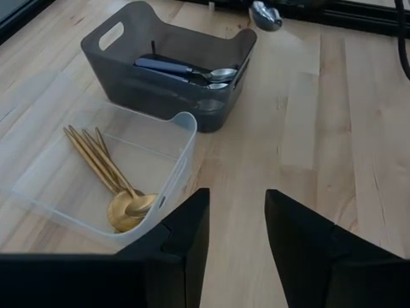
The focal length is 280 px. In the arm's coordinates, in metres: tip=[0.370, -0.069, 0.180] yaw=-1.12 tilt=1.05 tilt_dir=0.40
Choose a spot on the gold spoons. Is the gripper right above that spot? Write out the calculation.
Gold spoons: pixel (116, 185)
Where the gripper would land: (214, 305)
Offset right in the picture ≈ -0.105 m
Offset up in the picture ≈ 0.107 m
Picture right, in the arm's axes = (cos(yaw), sin(yaw)) = (cos(-1.12), sin(-1.12)) = (0.436, -0.900)
Picture up, in the arm's axes = (-sin(yaw), cos(yaw)) = (0.900, 0.436)
Move = offset right × picture right + offset up × picture up = -0.105 × (0.436, -0.900) + 0.107 × (0.900, 0.436) = (0.051, 0.141) m
New position = tip + move = (0.370, -0.069) + (0.051, 0.141) = (0.421, 0.072) m
Distance to move = √(0.051² + 0.141²) = 0.150 m
Lined up (within 0.02 m)? 0.150 ≥ 0.02, so no
